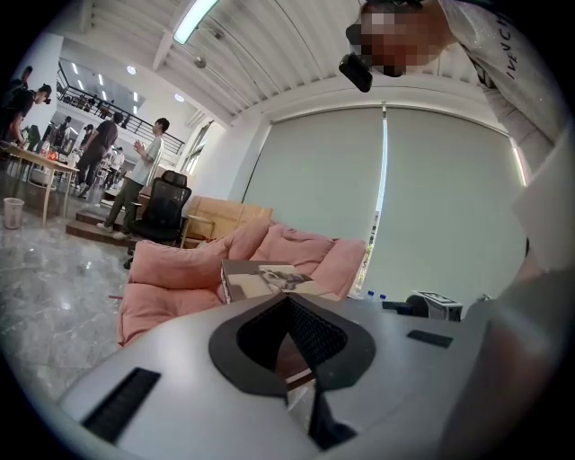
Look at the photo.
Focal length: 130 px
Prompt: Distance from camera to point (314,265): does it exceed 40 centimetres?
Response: Yes

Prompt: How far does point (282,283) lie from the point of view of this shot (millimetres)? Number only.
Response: 222

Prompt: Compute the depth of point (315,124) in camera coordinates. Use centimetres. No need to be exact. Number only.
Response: 148

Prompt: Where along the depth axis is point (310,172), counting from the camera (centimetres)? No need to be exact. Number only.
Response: 138

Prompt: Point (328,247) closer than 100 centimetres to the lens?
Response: Yes

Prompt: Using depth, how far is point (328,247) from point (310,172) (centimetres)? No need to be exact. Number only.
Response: 109

